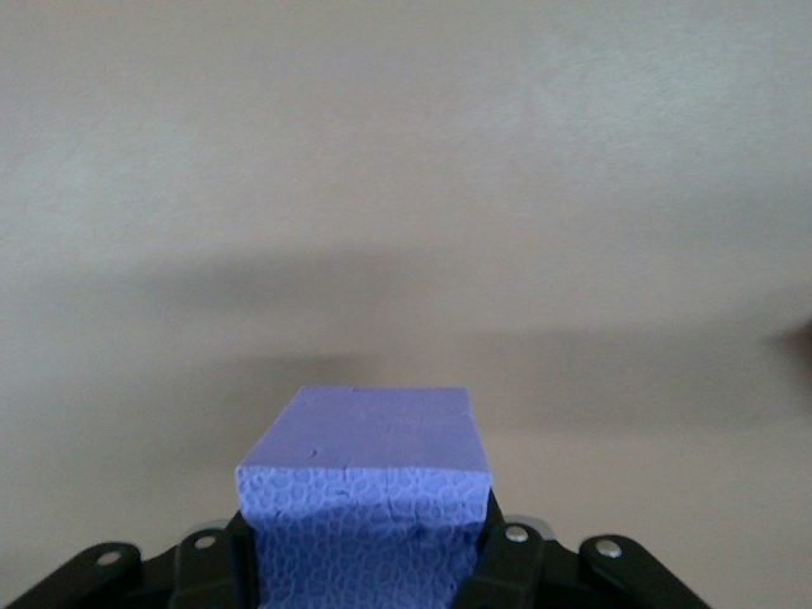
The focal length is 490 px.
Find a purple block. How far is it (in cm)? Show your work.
Location: (364, 485)
Edges: (240, 497), (486, 497)
Span in pixels = 486 - 240 = 246 px
Physical span ~ 5.7 cm
Distance from the camera = focal length * physical span / span in pixels = 490 * 5.7 / 246 = 11.4 cm
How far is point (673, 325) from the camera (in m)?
0.270
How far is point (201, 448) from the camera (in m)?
0.305
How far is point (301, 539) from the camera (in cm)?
11.4
